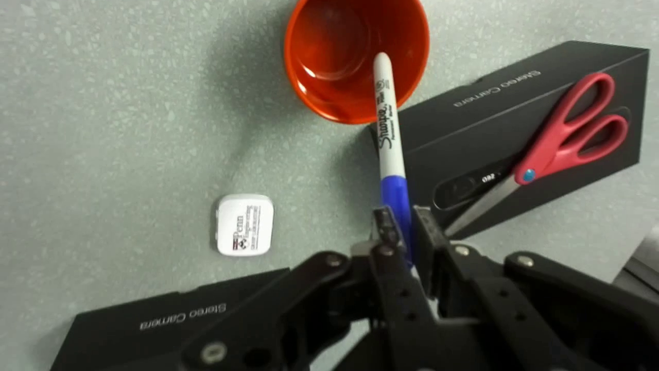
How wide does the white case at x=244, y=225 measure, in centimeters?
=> 4.9 centimeters
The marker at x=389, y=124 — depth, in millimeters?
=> 197 millimeters
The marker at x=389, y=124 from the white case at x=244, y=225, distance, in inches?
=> 7.5 inches
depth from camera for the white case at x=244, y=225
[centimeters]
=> 33.8 centimeters
